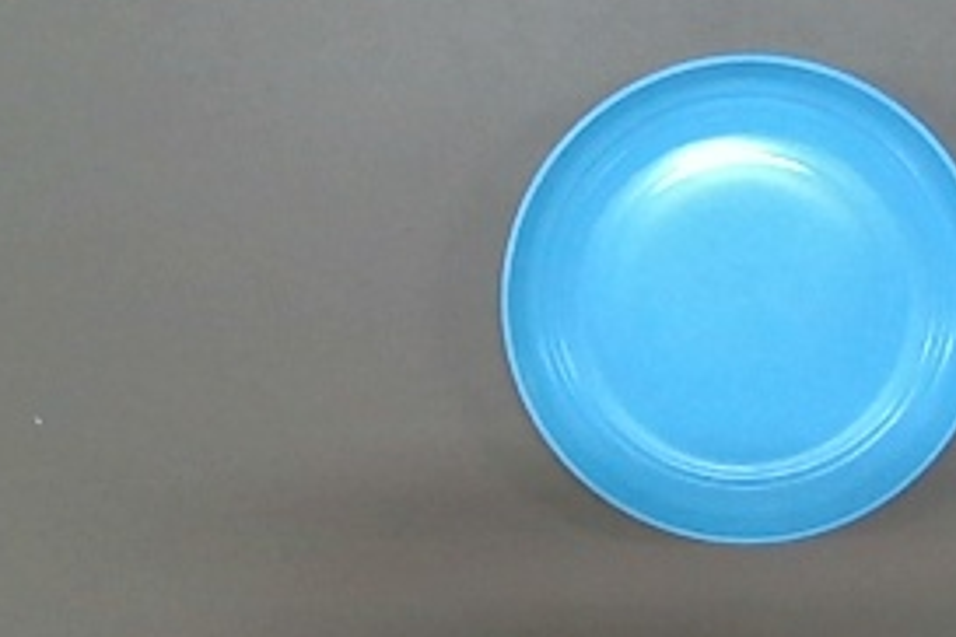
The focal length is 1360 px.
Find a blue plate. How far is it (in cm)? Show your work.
Location: (751, 267)
Endpoints: (749, 57), (749, 540)
Size in the image = 540 − 57 = 483 px
Real size ≈ 19.6 cm
Distance from the camera = focal length × real size / size in the image = 1360 × 19.6 / 483 = 55.2 cm
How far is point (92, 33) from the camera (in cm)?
56.4
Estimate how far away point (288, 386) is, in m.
0.576
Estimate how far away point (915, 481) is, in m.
0.575
